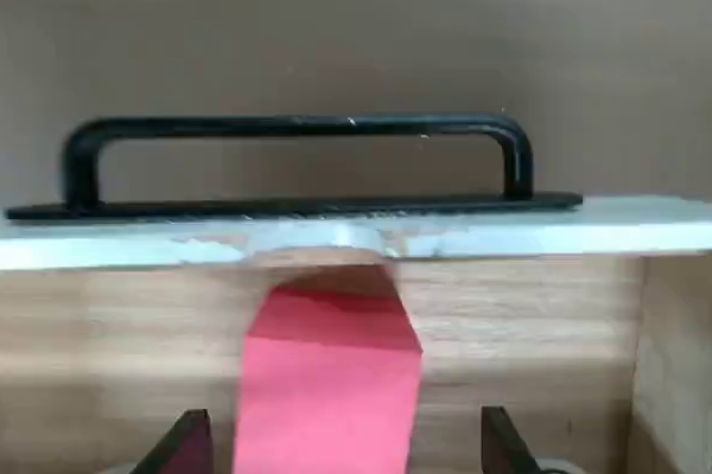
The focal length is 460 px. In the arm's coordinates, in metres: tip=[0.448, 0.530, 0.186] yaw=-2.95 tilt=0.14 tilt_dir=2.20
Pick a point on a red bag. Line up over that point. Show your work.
Red bag: pixel (326, 396)
Where the gripper would land: (350, 410)
Offset right in the picture ≈ -0.007 m
Offset up in the picture ≈ 0.011 m
Picture right, in the arm's axes = (cos(yaw), sin(yaw)) = (cos(-2.95), sin(-2.95)) = (-0.982, -0.190)
Picture up, in the arm's axes = (-sin(yaw), cos(yaw)) = (0.190, -0.982)
Move = offset right · picture right + offset up · picture up = -0.007 · (-0.982, -0.190) + 0.011 · (0.190, -0.982) = (0.009, -0.009) m
Target = tip + move = (0.448, 0.530) + (0.009, -0.009) = (0.457, 0.521) m
Length of the move = √(0.009² + (-0.009)²) = 0.013 m
Already lined up (within 0.02 m)? 0.013 < 0.02, so yes
